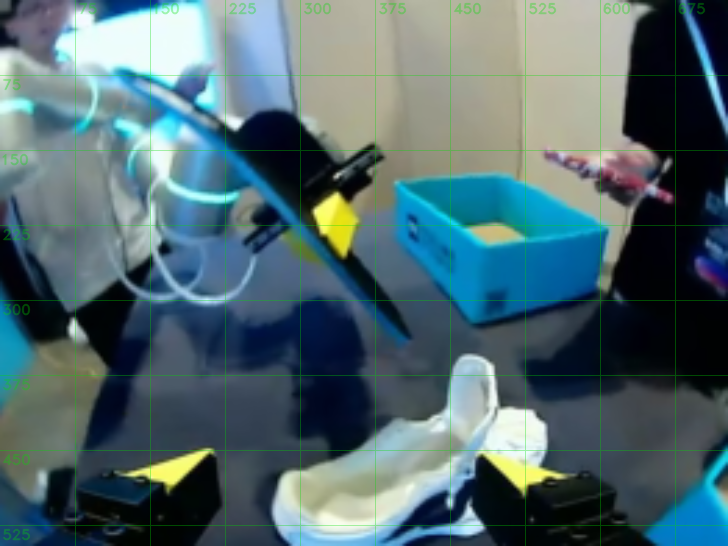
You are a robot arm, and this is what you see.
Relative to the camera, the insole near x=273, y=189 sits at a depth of 16.6 centimetres.
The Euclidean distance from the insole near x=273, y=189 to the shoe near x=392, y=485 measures 25.2 centimetres.
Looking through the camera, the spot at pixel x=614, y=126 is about 167.2 centimetres away.
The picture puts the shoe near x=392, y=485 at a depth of 26.6 centimetres.
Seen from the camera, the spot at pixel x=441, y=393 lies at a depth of 44.1 centimetres.
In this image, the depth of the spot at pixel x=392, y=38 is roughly 182.5 centimetres.
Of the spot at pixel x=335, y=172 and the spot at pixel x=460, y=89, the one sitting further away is the spot at pixel x=460, y=89.
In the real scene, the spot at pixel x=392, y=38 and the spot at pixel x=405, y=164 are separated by 82.5 centimetres, point to point.
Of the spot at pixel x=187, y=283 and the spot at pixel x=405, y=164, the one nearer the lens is the spot at pixel x=187, y=283.
